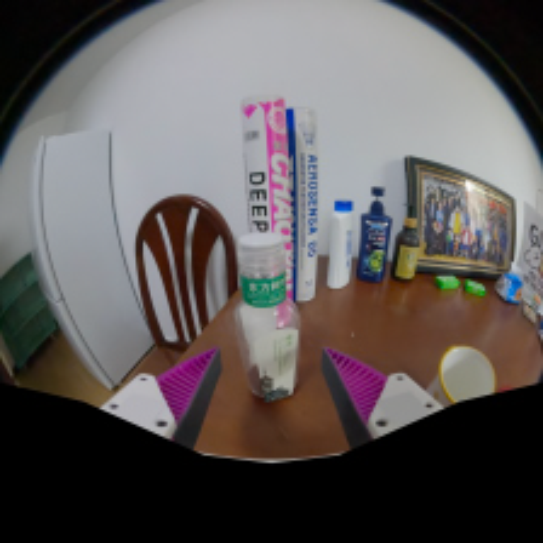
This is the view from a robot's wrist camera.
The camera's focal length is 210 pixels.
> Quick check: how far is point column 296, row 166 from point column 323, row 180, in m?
0.296 metres
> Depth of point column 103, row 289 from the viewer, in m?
0.940 metres
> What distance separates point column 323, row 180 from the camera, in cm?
58.9 centimetres
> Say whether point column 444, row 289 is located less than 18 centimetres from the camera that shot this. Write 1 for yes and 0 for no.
0
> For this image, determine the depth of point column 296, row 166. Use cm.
33.1 centimetres
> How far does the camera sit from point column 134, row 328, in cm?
119.7 centimetres
